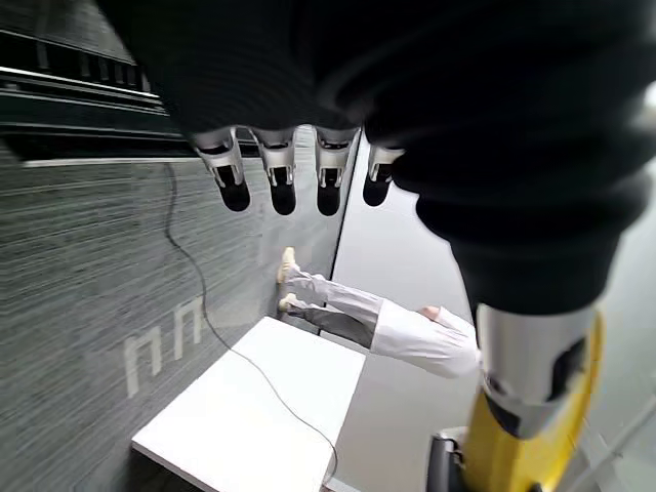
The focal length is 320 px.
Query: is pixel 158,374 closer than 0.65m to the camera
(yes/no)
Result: No
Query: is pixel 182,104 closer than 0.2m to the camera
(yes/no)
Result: Yes
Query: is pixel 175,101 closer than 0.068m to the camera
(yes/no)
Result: No
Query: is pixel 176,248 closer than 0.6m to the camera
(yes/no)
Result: No
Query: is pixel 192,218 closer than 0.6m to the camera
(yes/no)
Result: No
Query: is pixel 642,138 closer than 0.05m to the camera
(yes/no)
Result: No
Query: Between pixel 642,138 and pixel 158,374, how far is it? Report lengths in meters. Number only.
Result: 1.429
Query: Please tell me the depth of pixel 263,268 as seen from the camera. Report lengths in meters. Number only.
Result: 1.743
